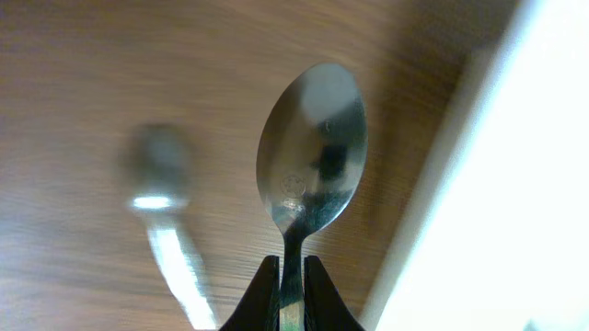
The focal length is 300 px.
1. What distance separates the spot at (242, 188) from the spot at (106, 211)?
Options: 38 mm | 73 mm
73 mm
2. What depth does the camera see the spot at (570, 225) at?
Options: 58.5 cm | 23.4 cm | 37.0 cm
23.4 cm
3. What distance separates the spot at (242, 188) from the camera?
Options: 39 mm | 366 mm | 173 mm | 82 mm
173 mm
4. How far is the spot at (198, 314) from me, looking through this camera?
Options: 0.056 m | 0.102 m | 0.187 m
0.187 m
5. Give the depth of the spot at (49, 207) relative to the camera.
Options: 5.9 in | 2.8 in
5.9 in
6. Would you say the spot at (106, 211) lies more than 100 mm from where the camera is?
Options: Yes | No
Yes
